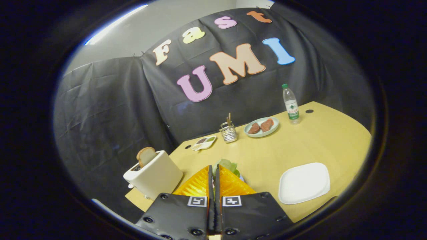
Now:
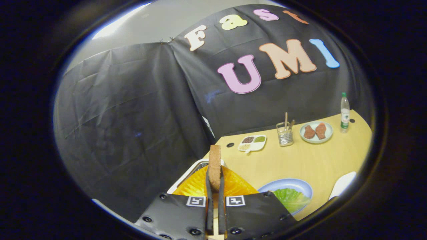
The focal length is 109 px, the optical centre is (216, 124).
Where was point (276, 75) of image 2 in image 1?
[224, 81]
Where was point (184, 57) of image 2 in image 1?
[151, 71]
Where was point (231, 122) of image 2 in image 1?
[190, 127]
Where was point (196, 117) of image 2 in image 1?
[160, 124]
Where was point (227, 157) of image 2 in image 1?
[182, 156]
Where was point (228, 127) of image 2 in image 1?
[187, 132]
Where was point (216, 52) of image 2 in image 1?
[176, 65]
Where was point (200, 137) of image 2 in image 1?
[164, 141]
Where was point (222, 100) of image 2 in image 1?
[181, 109]
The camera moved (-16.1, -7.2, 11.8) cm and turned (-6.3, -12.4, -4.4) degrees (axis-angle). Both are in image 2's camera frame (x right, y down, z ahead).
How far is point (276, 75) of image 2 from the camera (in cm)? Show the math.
Match in image 1: (224, 81)
Lens distortion: too large to triangulate
Depth by eye: about 65.7 cm
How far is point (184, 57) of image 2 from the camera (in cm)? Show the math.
Match in image 1: (151, 71)
Lens distortion: too large to triangulate
Depth by eye: about 96.3 cm
